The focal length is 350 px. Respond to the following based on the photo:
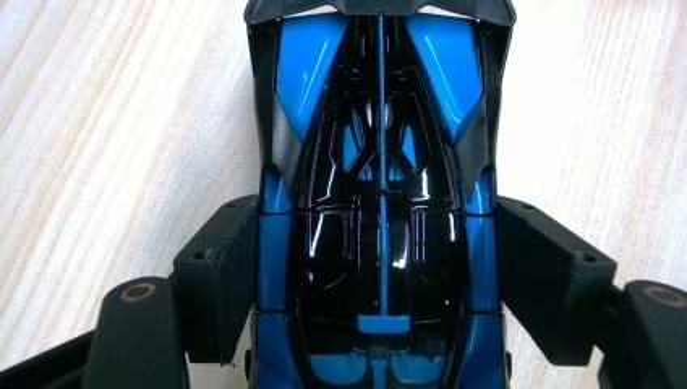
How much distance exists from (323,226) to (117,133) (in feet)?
0.299

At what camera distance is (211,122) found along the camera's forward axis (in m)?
0.121

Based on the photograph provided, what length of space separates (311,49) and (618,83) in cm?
10.7

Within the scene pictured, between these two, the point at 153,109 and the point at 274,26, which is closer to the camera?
the point at 274,26

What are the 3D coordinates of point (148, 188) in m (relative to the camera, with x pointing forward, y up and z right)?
(0.119, 0.002, -0.067)

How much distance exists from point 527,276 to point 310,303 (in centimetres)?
4.7

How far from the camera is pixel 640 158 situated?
0.378 ft

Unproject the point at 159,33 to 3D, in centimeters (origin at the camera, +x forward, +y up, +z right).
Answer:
(12.6, 5.8, -6.6)

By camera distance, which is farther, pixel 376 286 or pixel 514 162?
pixel 514 162

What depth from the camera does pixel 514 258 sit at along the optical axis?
0.077 m

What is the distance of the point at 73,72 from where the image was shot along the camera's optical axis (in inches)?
4.93

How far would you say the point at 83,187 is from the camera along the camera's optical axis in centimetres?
12.0

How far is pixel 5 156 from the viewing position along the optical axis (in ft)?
0.401

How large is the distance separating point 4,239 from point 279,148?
0.110m

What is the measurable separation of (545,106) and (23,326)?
0.188 meters

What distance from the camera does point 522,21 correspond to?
0.401 ft

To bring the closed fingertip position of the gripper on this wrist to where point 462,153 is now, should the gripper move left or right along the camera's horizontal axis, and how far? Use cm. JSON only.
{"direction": "right", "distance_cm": 1.7}

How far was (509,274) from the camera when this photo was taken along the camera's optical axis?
79 millimetres

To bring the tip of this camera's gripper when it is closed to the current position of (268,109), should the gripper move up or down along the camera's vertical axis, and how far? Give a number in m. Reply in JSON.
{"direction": "up", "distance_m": 0.027}

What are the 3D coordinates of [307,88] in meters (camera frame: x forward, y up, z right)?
(0.082, 0.025, -0.009)

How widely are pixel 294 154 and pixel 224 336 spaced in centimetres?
4.1

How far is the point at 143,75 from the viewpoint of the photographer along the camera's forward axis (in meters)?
0.124

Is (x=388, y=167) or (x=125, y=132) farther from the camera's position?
(x=125, y=132)

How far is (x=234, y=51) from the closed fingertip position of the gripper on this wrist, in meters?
0.077

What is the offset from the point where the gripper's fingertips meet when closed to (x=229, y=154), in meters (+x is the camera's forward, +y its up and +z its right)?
(0.006, 0.021, -0.049)
